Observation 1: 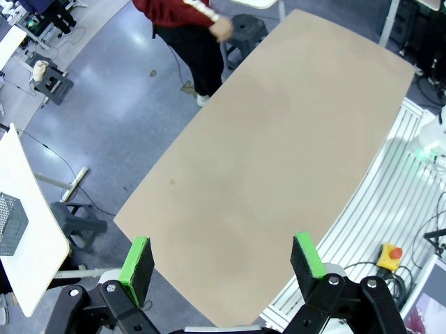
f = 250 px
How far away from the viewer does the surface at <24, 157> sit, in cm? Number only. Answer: 115.6
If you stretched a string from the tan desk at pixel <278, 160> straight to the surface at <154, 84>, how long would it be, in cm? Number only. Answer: 179.0
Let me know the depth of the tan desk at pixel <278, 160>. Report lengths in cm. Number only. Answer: 78.5
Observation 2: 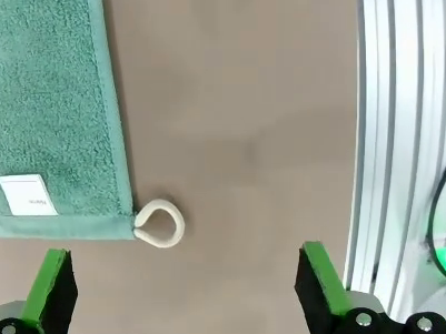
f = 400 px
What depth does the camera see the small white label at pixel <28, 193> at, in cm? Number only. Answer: 23.1
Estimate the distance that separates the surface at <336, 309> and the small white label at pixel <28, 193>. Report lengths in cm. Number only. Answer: 19.9
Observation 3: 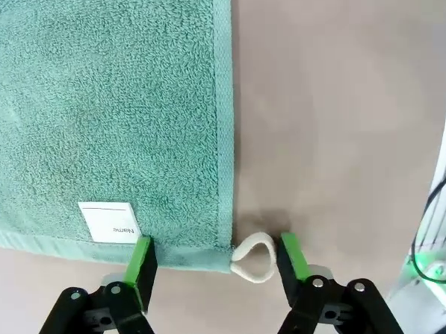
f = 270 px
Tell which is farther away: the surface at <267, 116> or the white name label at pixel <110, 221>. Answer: white name label at pixel <110, 221>
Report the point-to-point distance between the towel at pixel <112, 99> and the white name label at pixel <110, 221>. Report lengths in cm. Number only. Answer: 6.9
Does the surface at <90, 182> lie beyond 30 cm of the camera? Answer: no
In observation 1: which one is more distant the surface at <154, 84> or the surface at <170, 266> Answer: surface at <154, 84>
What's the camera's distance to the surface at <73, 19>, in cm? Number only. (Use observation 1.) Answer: 308.9
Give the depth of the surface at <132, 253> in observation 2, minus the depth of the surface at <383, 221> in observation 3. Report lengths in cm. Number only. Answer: 10.2
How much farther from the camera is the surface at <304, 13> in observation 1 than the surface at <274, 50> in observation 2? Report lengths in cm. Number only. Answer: 73.9
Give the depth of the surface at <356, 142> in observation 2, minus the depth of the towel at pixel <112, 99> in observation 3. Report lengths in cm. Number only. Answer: 10.0
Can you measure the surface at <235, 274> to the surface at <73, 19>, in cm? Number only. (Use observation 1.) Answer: 442.2
